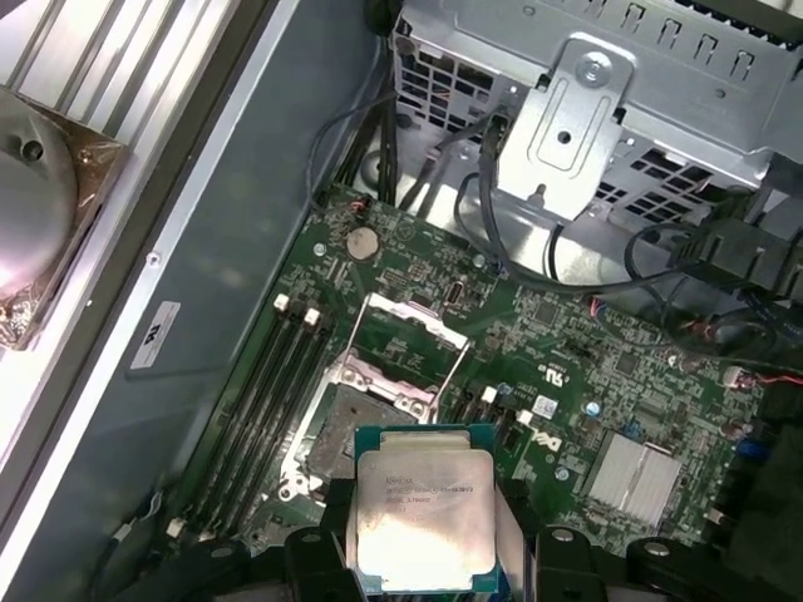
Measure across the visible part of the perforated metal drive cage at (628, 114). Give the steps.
True size ≈ 20.0 cm
Endpoints: (408, 114), (782, 114)
Size in pixels = 782 - 408 = 374 px
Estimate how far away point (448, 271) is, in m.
0.314
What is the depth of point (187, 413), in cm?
27.7
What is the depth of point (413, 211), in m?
0.332
